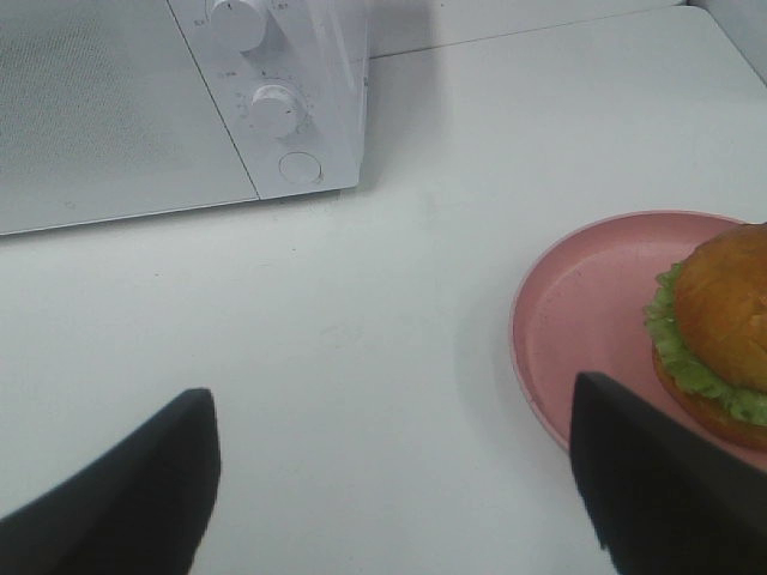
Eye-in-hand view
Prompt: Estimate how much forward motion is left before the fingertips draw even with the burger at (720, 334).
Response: roughly 0.162 meters

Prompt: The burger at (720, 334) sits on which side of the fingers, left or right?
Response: right

